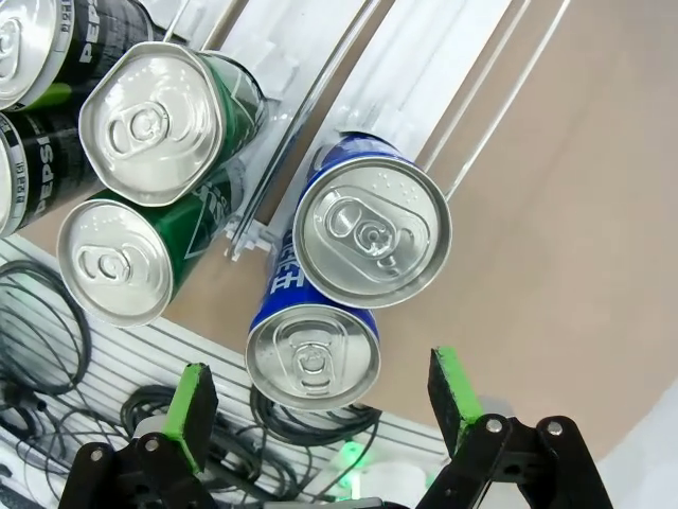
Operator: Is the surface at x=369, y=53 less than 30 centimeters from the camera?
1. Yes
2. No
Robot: 1
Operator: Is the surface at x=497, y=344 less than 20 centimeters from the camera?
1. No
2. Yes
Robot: 1
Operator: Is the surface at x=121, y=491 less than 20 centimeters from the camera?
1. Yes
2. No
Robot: 1
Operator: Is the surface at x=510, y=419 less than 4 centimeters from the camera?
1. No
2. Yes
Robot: 1
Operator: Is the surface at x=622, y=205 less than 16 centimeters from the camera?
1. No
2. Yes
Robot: 1
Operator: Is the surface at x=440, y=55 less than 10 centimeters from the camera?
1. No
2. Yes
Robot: 1
